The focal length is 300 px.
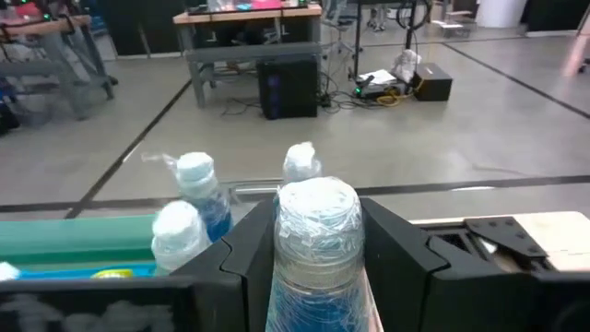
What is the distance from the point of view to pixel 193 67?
9.030ft

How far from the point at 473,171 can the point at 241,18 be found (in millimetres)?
2097

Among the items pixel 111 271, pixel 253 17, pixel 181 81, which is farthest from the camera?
pixel 181 81

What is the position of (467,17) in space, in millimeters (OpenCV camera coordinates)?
(2659, -2215, 4522)

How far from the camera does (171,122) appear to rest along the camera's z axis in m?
2.74

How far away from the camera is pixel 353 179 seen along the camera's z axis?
187.5 cm

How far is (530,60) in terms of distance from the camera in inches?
137.65

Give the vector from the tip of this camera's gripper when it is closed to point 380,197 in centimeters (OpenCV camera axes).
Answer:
(48.2, 17.6, 159.1)

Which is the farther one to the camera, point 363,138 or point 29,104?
point 29,104

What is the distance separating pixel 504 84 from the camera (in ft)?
9.80

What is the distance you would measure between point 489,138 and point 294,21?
1.87 metres

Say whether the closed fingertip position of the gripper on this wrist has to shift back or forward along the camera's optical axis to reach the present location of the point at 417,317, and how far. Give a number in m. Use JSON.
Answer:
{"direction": "back", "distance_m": 0.044}

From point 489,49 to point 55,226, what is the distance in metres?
4.88

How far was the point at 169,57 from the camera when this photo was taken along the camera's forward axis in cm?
482.2

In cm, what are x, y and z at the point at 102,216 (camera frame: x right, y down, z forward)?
(-110.4, 30.6, 172.1)

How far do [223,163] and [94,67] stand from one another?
218.0 centimetres

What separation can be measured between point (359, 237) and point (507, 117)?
291.7 centimetres

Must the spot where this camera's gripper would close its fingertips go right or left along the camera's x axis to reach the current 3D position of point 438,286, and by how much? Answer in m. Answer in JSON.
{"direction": "right", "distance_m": 0.017}

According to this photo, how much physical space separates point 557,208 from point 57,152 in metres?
3.39

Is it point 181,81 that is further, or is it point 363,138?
point 181,81

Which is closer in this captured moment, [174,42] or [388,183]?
[388,183]

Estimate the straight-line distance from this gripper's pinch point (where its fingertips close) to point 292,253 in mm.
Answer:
23

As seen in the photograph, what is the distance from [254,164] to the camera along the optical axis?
2070 mm

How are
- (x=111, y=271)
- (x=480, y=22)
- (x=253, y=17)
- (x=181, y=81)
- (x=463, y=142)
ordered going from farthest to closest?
(x=480, y=22) → (x=181, y=81) → (x=253, y=17) → (x=463, y=142) → (x=111, y=271)

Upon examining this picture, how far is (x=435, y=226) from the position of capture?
36.9 centimetres

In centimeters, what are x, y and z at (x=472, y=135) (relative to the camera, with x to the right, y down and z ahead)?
(133.3, -21.1, 221.7)

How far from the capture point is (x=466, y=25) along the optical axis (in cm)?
450.8
